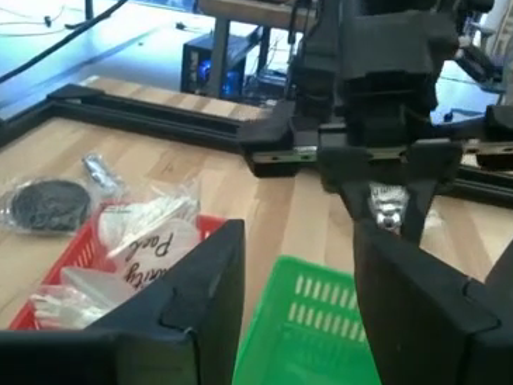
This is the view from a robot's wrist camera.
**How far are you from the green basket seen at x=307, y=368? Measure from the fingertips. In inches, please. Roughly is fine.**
about 10 inches

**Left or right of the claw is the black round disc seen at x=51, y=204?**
left

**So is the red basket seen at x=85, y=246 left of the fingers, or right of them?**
left

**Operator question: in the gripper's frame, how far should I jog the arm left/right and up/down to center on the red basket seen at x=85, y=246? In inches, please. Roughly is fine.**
6 inches to the left; 5 inches down

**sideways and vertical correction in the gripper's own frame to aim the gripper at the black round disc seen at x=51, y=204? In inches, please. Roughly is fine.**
9 inches to the left; 5 inches down

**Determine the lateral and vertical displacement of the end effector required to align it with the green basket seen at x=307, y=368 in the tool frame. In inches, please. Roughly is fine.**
1 inch to the right; 8 inches down

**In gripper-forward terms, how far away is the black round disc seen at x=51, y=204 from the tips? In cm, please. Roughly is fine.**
about 31 centimeters

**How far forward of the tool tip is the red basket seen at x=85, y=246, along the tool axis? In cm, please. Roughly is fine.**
about 20 centimeters

